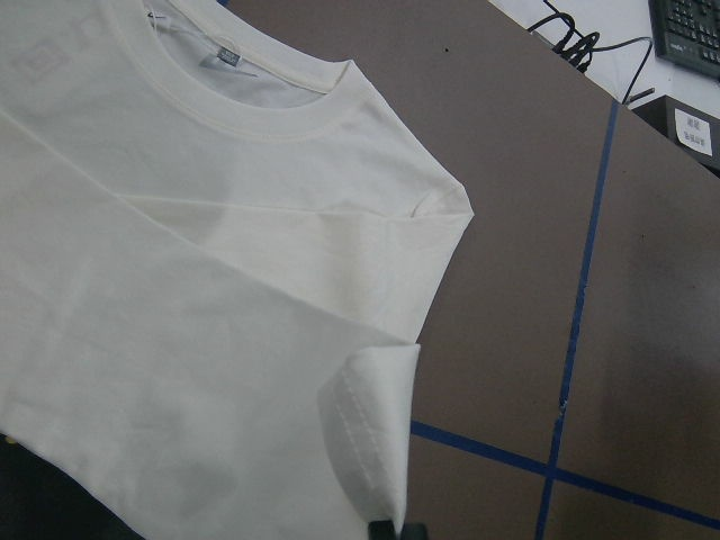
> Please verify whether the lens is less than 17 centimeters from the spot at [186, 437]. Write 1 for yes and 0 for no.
0
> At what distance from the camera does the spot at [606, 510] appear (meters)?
0.483
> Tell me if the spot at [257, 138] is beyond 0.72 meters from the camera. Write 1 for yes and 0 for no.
0
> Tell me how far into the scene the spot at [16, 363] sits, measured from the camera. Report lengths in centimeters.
28.5
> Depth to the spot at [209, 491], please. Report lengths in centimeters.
31.9
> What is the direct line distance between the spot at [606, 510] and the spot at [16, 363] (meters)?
0.492
